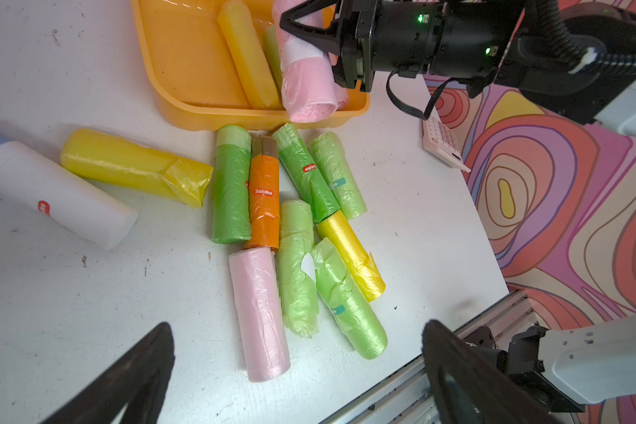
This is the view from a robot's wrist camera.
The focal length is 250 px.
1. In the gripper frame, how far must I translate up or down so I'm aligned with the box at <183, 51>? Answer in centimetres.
Up: 9.7 cm
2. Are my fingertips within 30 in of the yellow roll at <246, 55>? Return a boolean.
True
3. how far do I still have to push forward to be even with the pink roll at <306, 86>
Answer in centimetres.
Approximately 20.6 cm
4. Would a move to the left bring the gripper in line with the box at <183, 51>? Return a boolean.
True
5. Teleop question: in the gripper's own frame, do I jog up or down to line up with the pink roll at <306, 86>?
Up
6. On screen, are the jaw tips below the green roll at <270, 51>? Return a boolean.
True
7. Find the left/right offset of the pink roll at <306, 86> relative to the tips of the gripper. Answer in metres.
Right: 0.012 m
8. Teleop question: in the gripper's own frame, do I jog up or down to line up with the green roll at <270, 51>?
Up
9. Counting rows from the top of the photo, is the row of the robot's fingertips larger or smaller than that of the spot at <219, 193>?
Larger
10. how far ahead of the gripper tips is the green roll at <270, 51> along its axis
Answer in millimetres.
Approximately 412 mm
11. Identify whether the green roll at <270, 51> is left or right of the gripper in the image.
Left
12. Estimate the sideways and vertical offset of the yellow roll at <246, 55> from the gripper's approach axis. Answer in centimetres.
Left: 7.4 cm, up: 9.2 cm
